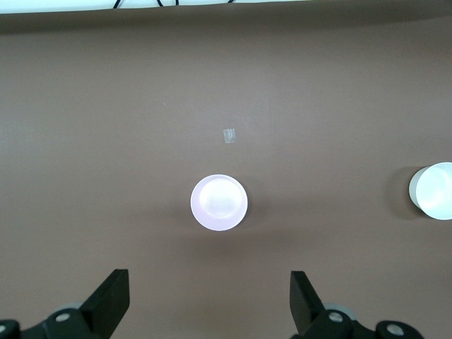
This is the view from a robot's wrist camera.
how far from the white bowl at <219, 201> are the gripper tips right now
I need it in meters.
0.450
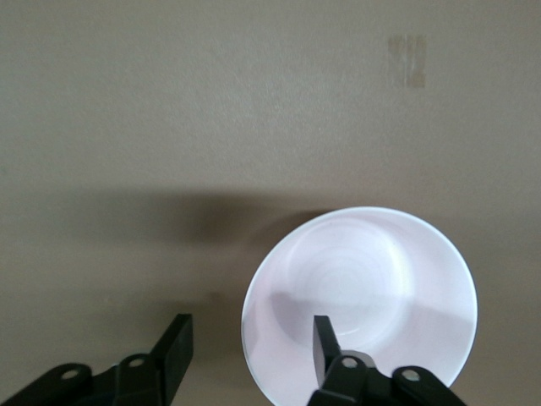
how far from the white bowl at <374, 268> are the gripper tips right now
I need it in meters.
0.086
